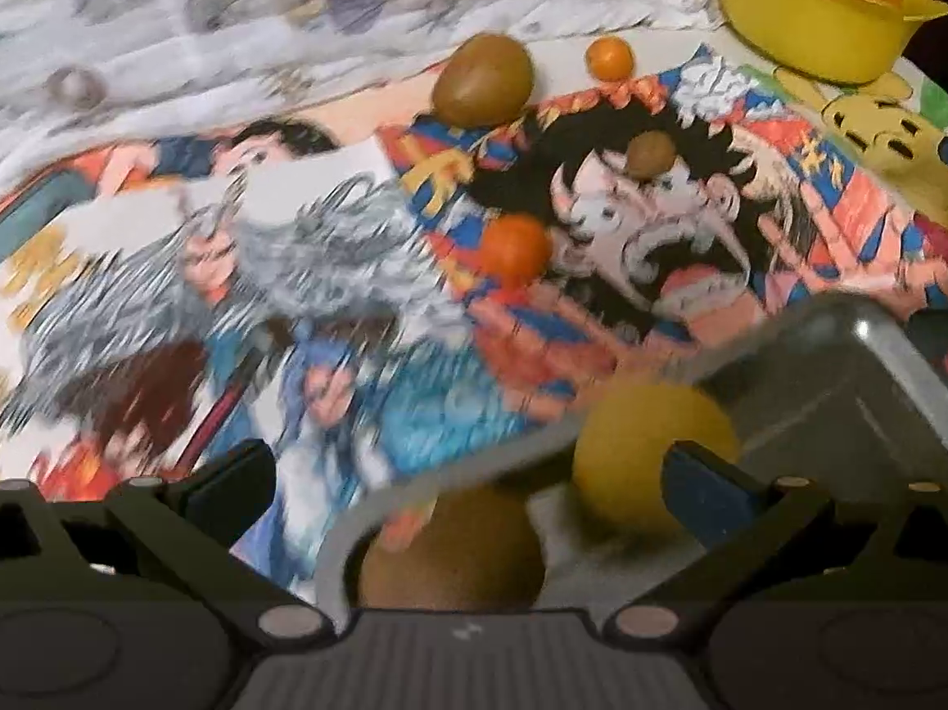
- Which direction, right or left, gets the yellow bowl @ (x=829, y=35) over to the cartoon poster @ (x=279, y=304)?
- Left.
- The cartoon poster is fixed in place; which horizontal direction should the tiny orange @ (x=611, y=60) be shifted to reach it?
- Left.
- Direction check: does moving the small orange fruit @ (x=515, y=242) to the yellow bowl @ (x=829, y=35) mean going left or right in the image?
- Right.
- To be placed on the yellow bowl @ (x=829, y=35), does the cartoon poster have to go down or up in the frame?
- Up.
- To put the large brown fruit @ (x=488, y=79) where the yellow bowl @ (x=829, y=35) is, should it go right or left in the photo?
- Right.
- Which direction on screen, down or up, brings the tiny orange @ (x=611, y=60) to the cartoon poster?
- Down.
- Is the large brown fruit @ (x=488, y=79) less wide than 100 mm? (yes/no)
- Yes.
- Starting at the tiny orange @ (x=611, y=60) in the picture, would you move down or up to reach the small orange fruit @ (x=515, y=242)?
- Down.
